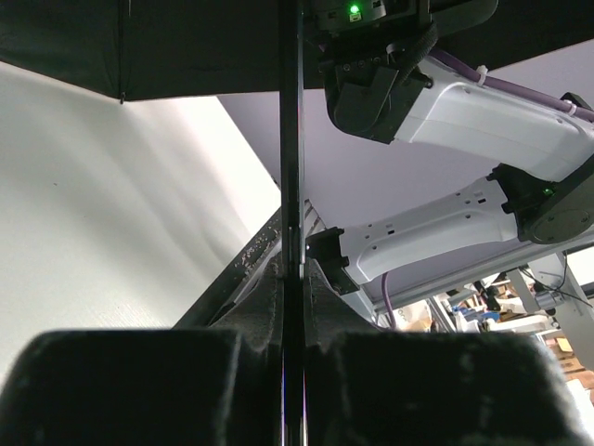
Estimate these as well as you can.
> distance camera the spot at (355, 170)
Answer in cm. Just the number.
75.2
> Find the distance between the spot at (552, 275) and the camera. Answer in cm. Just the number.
83.7
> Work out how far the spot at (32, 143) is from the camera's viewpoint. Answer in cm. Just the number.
35.1
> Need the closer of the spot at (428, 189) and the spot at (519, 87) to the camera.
spot at (519, 87)
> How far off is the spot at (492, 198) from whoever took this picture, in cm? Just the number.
38.6
